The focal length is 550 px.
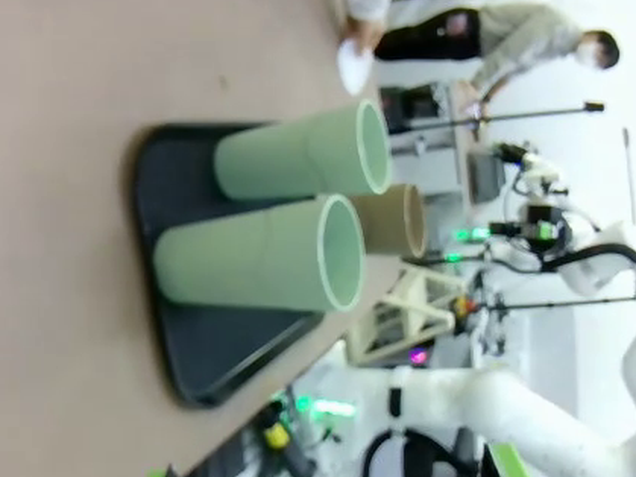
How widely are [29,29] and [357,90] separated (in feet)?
2.342

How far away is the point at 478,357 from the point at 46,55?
2.114m

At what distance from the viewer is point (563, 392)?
2282 millimetres

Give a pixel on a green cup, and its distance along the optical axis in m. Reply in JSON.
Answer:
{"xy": [258, 255], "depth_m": 0.402}

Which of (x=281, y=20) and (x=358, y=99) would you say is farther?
(x=358, y=99)

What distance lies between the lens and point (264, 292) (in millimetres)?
411

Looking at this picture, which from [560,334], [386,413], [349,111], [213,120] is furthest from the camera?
[560,334]

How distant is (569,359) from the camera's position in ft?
7.376

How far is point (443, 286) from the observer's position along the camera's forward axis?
78.48 inches

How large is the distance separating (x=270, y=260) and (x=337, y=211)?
0.077m

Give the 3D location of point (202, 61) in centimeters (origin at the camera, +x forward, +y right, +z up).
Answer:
(53.5, -11.6, 18.1)

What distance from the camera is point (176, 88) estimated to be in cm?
49.5

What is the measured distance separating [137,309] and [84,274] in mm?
65

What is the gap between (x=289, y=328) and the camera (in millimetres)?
662

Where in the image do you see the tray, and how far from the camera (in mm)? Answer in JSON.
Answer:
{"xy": [182, 333], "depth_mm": 476}

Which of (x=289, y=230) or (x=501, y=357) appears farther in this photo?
(x=501, y=357)

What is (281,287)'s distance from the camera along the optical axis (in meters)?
0.402

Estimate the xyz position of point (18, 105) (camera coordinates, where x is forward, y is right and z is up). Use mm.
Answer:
(329, -201, 93)

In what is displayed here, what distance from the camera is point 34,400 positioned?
32.6 centimetres
